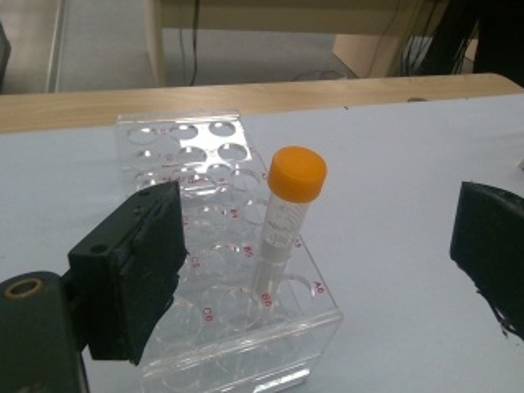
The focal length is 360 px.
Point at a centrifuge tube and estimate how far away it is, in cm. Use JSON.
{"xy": [297, 167], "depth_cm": 12.9}
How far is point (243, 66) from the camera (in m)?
1.985
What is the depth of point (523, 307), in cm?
7.5
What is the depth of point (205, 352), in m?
0.126
